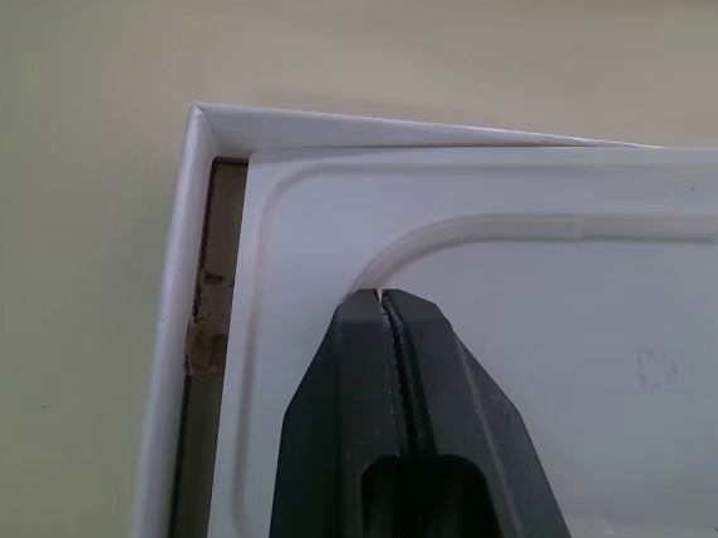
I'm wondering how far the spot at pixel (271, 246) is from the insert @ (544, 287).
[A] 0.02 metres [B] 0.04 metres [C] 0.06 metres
[C]
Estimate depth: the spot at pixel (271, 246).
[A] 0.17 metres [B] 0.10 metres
[B]
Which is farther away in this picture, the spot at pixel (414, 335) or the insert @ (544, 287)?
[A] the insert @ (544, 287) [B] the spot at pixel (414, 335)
[A]
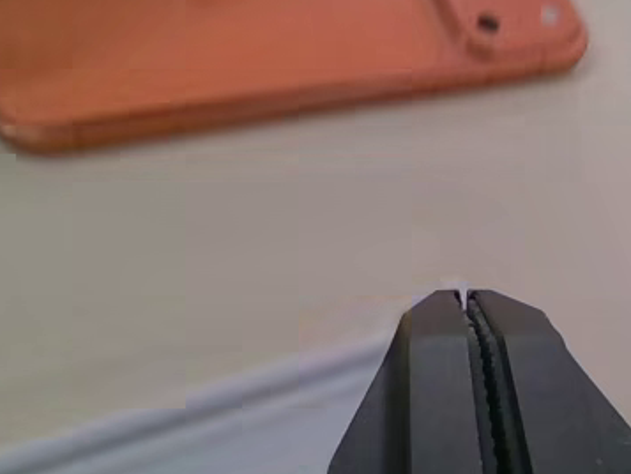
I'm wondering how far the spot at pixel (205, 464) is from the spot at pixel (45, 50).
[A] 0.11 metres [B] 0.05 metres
[A]
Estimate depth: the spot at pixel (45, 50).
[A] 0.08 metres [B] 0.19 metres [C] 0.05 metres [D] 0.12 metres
[B]
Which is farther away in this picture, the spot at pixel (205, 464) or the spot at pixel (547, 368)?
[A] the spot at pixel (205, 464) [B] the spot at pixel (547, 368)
[A]
